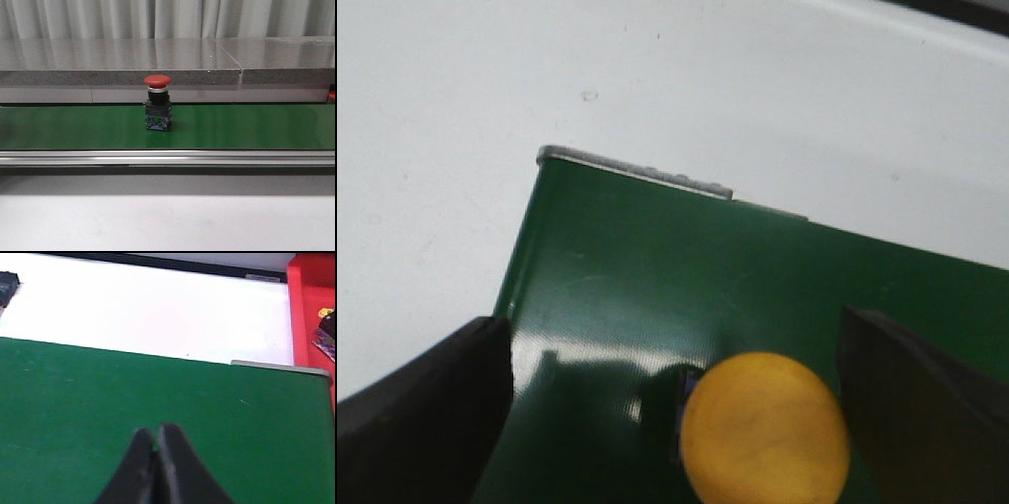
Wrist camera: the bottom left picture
Input: I'd like the distance from the camera to the belt @ (40, 404).
[A] 340 millimeters
[B] 719 millimeters
[C] 76 millimeters
[D] 161 millimeters
Output: [A]
Input: Depth to the small black connector @ (4, 288), please.
[A] 699 millimeters
[B] 487 millimeters
[C] 1004 millimeters
[D] 1442 millimeters
Output: [B]
Input: In the photo, does the red tray @ (308, 355) appear to the left of the hand?
[A] Yes
[B] No
Output: [B]
Input: How much more must the gripper move forward for its fingers to be level with the red tray @ (308, 355)?
[A] 87 millimeters
[B] 325 millimeters
[C] 45 millimeters
[D] 168 millimeters
Output: [B]
Input: Need the left-right offset of the small black connector @ (4, 288) wrt the fingertips.
[A] right by 158 millimeters
[B] left by 158 millimeters
Output: [B]
